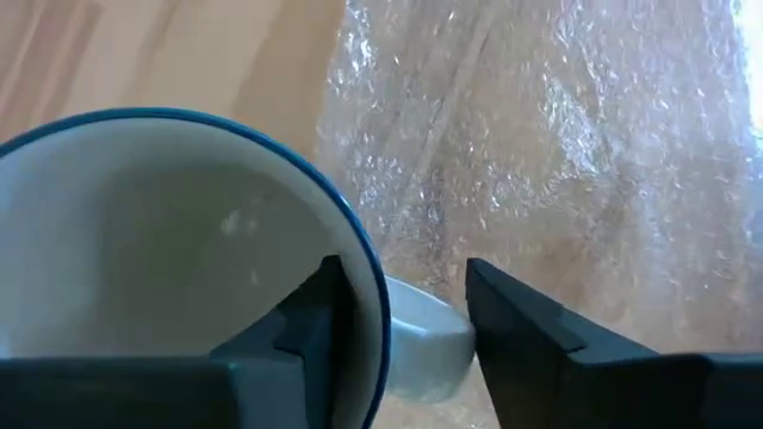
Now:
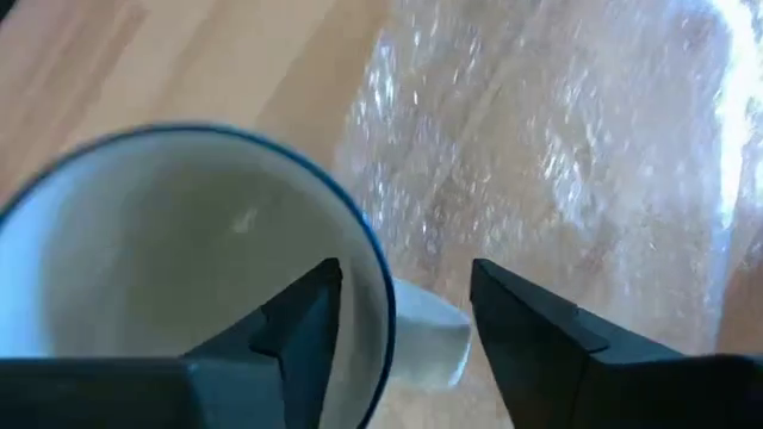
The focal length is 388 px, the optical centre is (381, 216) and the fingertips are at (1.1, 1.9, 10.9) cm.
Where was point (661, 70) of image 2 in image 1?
out of view
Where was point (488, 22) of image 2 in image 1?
out of view
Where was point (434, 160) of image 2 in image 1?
[425, 122]
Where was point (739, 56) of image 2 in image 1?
out of view
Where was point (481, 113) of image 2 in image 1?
[470, 65]
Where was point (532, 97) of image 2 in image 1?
[523, 40]
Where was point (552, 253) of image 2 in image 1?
[568, 206]
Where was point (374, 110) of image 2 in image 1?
[353, 77]
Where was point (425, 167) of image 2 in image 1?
[415, 131]
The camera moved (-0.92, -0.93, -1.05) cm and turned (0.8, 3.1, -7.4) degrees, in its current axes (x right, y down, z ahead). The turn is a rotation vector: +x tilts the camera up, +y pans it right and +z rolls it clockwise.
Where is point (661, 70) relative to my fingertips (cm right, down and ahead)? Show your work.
In image 1: out of view, so can't triangulate
Depth ≈ 18.4 cm
Right of the camera ≈ 13.5 cm
Down from the camera ≈ -7.0 cm
From the fingertips = (right, down, depth) − fingertips = (13.5, -7.0, 18.4) − (1.1, 1.9, 10.9) = (12.4, -8.9, 7.5) cm
Between the fingers? no
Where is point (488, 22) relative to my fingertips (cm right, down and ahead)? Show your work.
In image 1: out of view, so can't triangulate
Depth ≈ 16.9 cm
Right of the camera = (x − centre x) × depth ÷ focal length = (488 − 381) × 16.9 ÷ 388 = 4.7 cm
Down from the camera = (y − centre y) × depth ÷ focal length = (22 − 216) × 16.9 ÷ 388 = -8.4 cm
From the fingertips = (right, down, depth) − fingertips = (4.7, -8.4, 16.9) − (1.1, 1.9, 10.9) = (3.6, -10.3, 6.0) cm
Between the fingers? no
